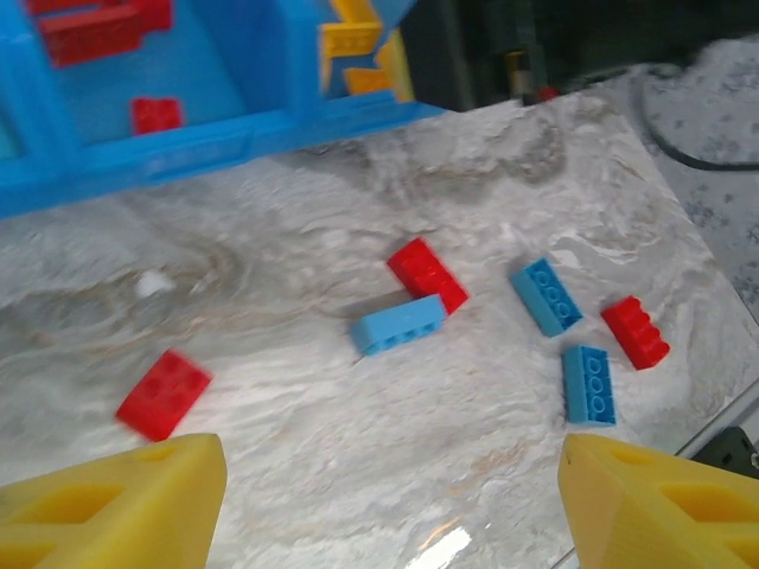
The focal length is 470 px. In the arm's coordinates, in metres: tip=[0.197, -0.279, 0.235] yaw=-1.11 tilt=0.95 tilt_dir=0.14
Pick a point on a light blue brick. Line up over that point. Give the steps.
Light blue brick: pixel (399, 325)
Where the gripper would land: (245, 487)
Error right in the image ~ 0.086 m
Error up in the image ~ 0.104 m
Image right, in the arm's axes = (cos(yaw), sin(yaw)) = (cos(-1.11), sin(-1.11)) = (0.445, -0.896)
Image up, in the arm's axes = (-sin(yaw), cos(yaw)) = (0.896, 0.445)
Move = error right * image right + error up * image up = 0.086 * (0.445, -0.896) + 0.104 * (0.896, 0.445) = (0.131, -0.031) m
New position = tip + move = (0.197, -0.279) + (0.131, -0.031) = (0.328, -0.310) m
Distance to move = sqrt(0.131**2 + (-0.031)**2) = 0.135 m
Already lined up (within 0.02 m)? 0.135 >= 0.02, so no
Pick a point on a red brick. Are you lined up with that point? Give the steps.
Red brick: pixel (164, 392)
Where the gripper would land: (245, 487)
Error right in the image ~ -0.053 m
Error up in the image ~ 0.049 m
Image right, in the arm's axes = (cos(yaw), sin(yaw)) = (cos(-1.11), sin(-1.11)) = (0.445, -0.896)
Image up, in the arm's axes = (-sin(yaw), cos(yaw)) = (0.896, 0.445)
Move = error right * image right + error up * image up = -0.053 * (0.445, -0.896) + 0.049 * (0.896, 0.445) = (0.020, 0.069) m
New position = tip + move = (0.197, -0.279) + (0.020, 0.069) = (0.217, -0.210) m
Distance to move = sqrt(0.020**2 + 0.069**2) = 0.072 m
Lined up (within 0.02 m)? 0.072 >= 0.02, so no
